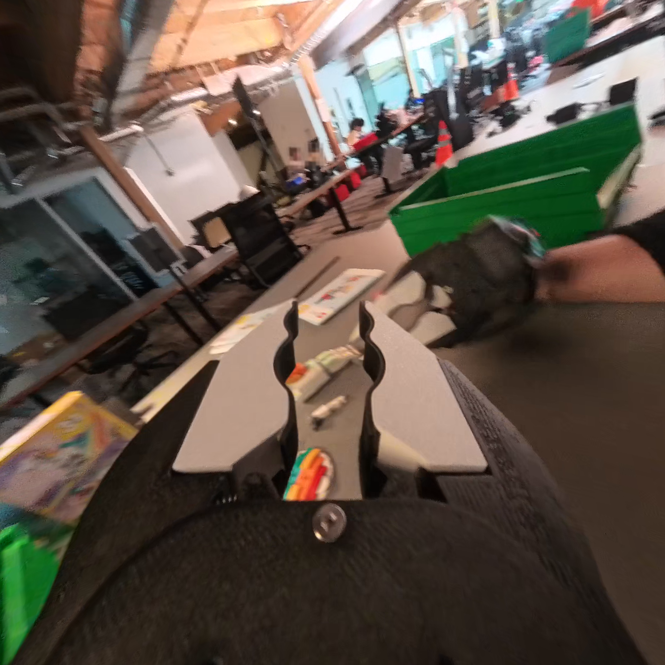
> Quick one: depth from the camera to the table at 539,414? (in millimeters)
It's roughly 226mm from the lens.
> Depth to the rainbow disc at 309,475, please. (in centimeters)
Its depth is about 26.4cm.
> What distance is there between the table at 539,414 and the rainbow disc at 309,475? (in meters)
Around 0.206m, point to point.
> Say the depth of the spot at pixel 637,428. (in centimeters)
Maybe 19.2cm.
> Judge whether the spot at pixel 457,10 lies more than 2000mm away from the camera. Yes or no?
Yes
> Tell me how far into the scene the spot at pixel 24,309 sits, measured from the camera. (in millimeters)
Estimated at 4447mm.
